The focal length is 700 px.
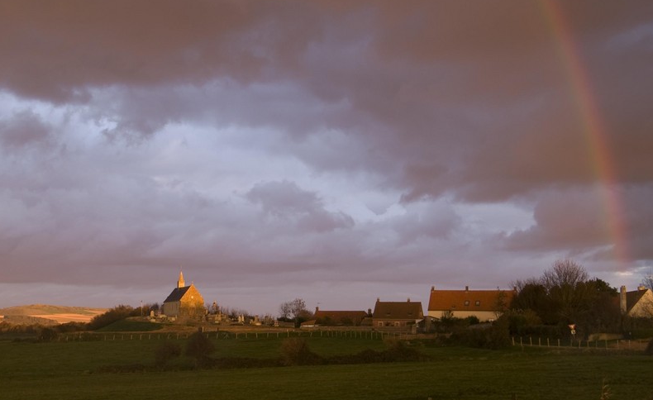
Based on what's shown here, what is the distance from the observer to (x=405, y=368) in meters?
55.5

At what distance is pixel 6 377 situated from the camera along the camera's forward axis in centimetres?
6271

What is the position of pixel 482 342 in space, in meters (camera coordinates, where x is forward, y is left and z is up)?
(77.46, -17.10, -15.69)

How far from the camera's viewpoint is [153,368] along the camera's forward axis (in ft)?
220

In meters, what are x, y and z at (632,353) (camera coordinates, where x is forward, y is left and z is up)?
(56.34, -24.30, -12.18)

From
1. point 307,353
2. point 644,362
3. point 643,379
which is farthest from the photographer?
point 307,353

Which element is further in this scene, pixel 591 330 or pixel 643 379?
pixel 591 330

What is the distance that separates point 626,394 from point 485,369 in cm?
1673

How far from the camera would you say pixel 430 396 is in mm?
35177

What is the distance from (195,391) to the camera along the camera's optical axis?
140ft

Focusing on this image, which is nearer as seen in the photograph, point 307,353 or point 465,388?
point 465,388

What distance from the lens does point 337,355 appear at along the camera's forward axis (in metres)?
70.6

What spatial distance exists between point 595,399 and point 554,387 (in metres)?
5.35

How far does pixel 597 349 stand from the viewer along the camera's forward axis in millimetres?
63425

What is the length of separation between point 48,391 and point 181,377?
1206 cm

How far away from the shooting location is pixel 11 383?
182ft

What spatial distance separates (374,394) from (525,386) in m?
7.86

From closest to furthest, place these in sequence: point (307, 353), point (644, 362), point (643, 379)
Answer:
point (643, 379), point (644, 362), point (307, 353)

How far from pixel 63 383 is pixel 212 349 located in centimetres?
1860

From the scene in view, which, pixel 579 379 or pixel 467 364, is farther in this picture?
pixel 467 364

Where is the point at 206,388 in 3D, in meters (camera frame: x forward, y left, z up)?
(44.71, 7.74, -12.09)

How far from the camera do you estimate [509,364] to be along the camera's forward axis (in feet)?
170

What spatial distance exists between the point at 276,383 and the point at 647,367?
23050 mm
